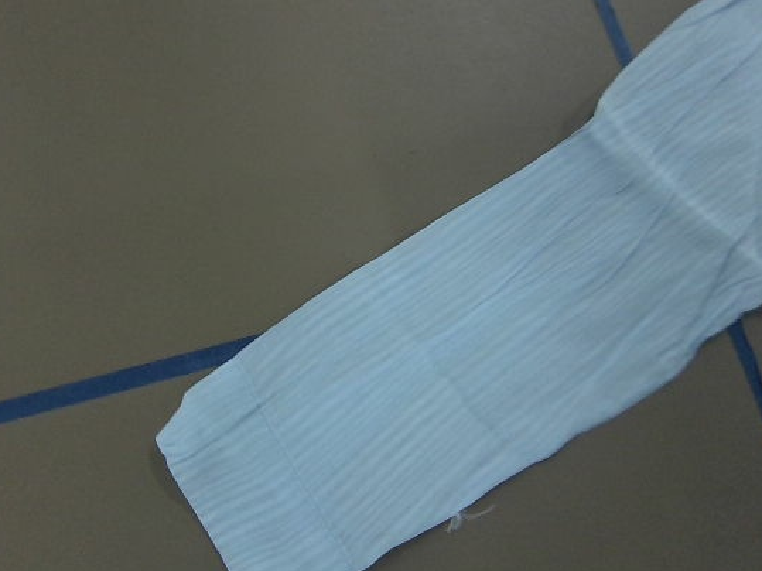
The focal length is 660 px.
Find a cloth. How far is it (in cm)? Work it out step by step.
Position in the image: (563, 294)
Edges: (463, 204), (625, 408)
Apparent size = sqrt((625 - 463)^2 + (408 - 204)^2) = 260 px
Real size ≈ 13.1 cm
Distance from the camera = focal length * real size / apparent size = 660 * 13.1 / 260 = 33.3 cm
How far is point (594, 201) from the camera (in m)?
0.35
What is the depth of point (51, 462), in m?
0.29
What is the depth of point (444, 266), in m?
0.34
